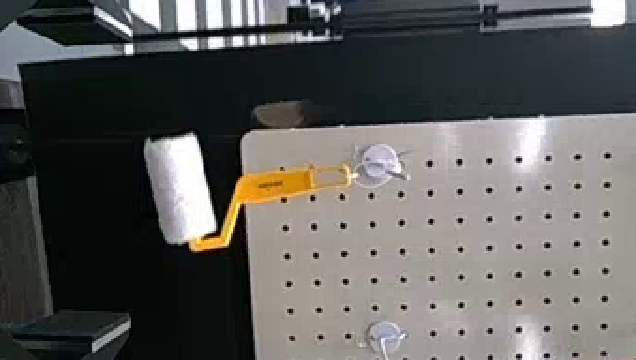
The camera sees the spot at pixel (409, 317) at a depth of 16 in.
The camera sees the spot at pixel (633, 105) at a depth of 16 in.
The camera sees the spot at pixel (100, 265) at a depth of 19 in.
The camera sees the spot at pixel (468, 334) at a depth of 16 in.
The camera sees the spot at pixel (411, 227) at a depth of 16 in.
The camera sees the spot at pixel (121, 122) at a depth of 18 in.
